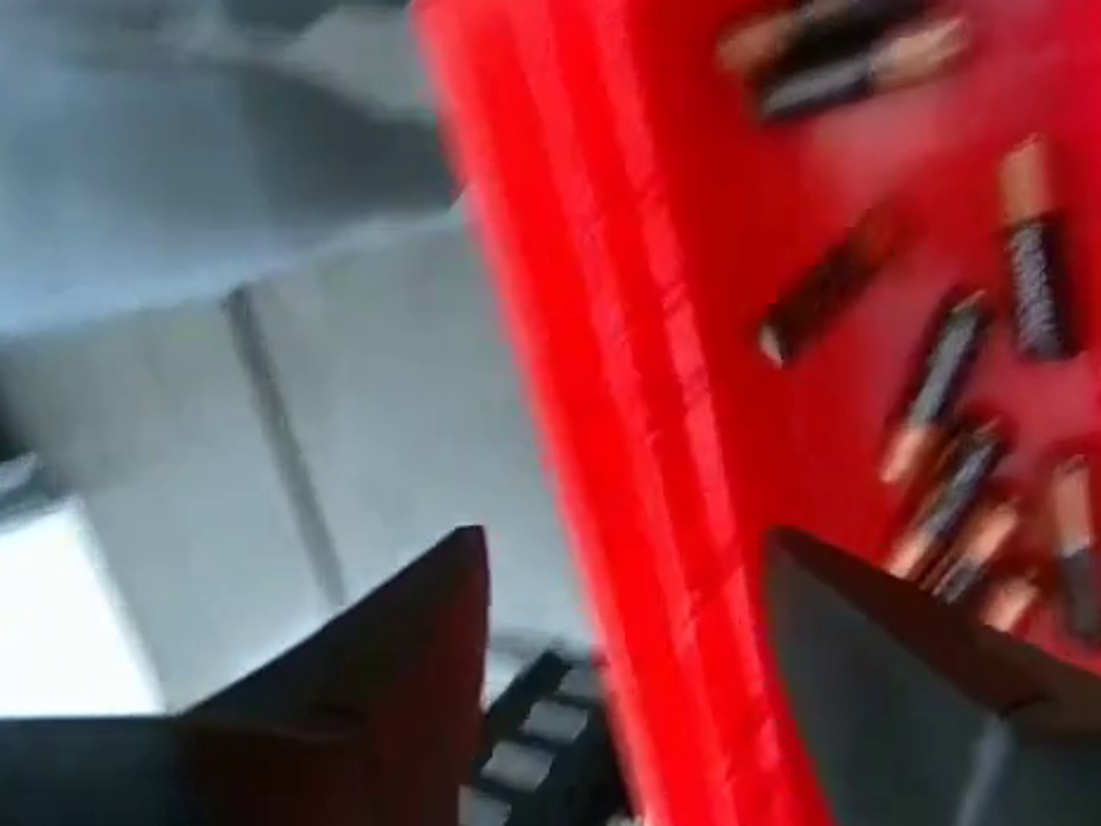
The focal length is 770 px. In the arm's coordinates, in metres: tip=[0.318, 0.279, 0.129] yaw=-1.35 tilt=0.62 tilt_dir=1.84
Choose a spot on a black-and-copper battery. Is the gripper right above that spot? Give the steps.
Black-and-copper battery: at (957, 334)
Spot straight below the gripper: (883, 352)
Error right in the picture ≈ 0.017 m
Error up in the picture ≈ 0.007 m
Picture right, in the arm's axes = (cos(yaw), sin(yaw)) = (cos(-1.35), sin(-1.35)) = (0.219, -0.976)
Picture up, in the arm's axes = (-sin(yaw), cos(yaw)) = (0.976, 0.219)
Move = error right * picture right + error up * picture up = 0.017 * (0.219, -0.976) + 0.007 * (0.976, 0.219) = (0.011, -0.015) m
Target = tip + move = (0.318, 0.279) + (0.011, -0.015) = (0.329, 0.264) m
Distance to move = sqrt(0.011^2 + (-0.015)^2) = 0.019 m
Lined up (within 0.02 m)? 0.019 < 0.02, so yes
